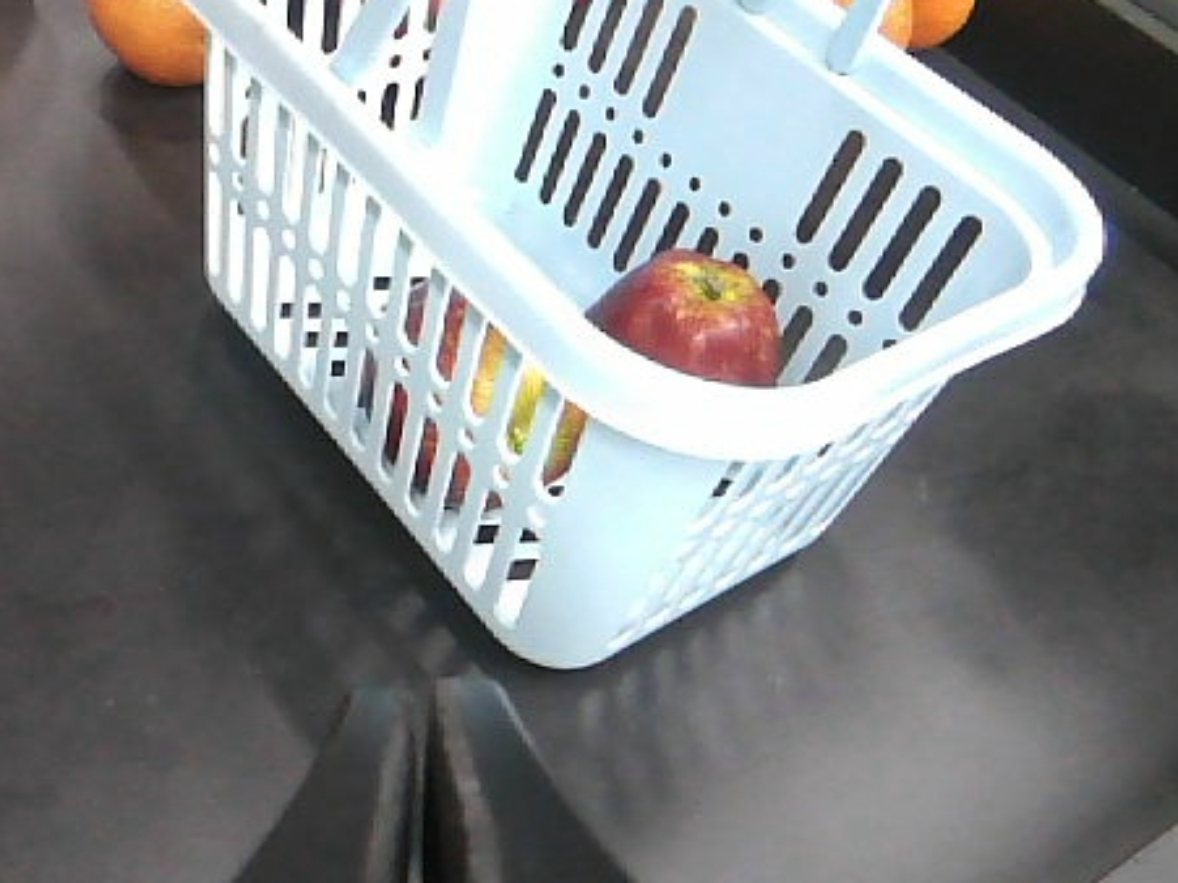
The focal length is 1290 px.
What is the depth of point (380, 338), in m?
0.421
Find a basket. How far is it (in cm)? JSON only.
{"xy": [489, 90], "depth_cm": 56.8}
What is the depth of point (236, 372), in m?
0.511
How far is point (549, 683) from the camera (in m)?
0.438
